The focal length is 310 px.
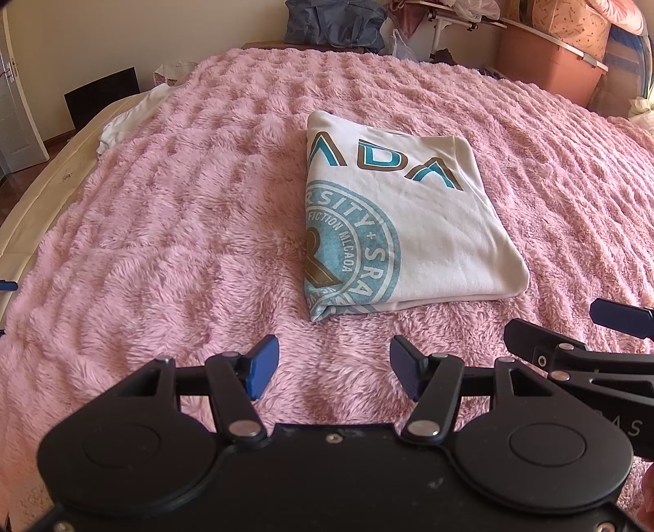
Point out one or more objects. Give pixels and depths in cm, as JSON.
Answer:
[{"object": "folded shirt", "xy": [409, 229], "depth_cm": 32.4}, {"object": "pink blanket", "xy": [164, 205], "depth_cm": 36.5}]

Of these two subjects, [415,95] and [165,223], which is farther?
[415,95]

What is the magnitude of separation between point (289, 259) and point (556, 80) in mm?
1597

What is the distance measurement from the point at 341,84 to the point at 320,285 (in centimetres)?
53.7

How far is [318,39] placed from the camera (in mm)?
1252

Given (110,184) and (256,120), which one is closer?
(110,184)

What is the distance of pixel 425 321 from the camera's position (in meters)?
0.283

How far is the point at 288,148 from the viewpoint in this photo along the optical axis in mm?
444

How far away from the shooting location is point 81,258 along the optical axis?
1.025 ft

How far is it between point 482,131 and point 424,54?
1.346m

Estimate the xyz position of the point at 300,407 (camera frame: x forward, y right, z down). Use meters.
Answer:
(0.234, -0.029, 0.117)

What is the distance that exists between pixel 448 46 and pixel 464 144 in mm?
1528

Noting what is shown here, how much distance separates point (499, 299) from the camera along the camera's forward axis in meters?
0.302

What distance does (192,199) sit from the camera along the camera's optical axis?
37.2 centimetres

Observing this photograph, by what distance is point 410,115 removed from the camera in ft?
1.719

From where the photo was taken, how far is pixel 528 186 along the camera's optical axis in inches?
17.24

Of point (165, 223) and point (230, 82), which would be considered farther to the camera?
point (230, 82)

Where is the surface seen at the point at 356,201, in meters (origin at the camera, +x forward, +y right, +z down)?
(0.341, 0.023, -0.073)
